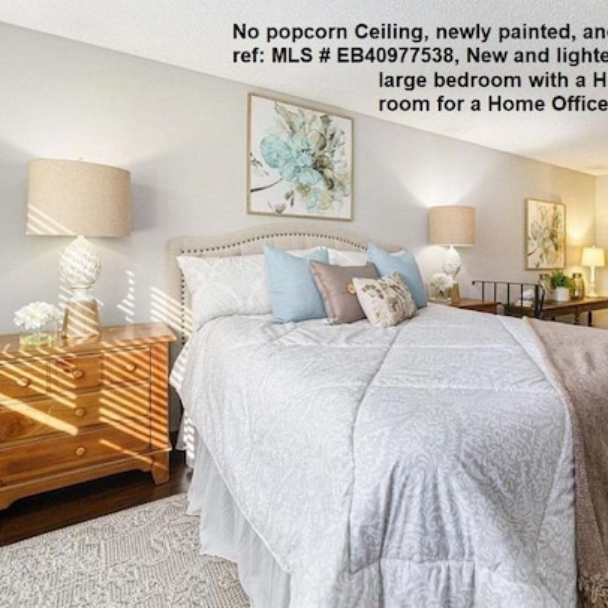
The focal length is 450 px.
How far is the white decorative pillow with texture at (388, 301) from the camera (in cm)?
230.7
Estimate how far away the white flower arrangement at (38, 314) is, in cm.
202.0
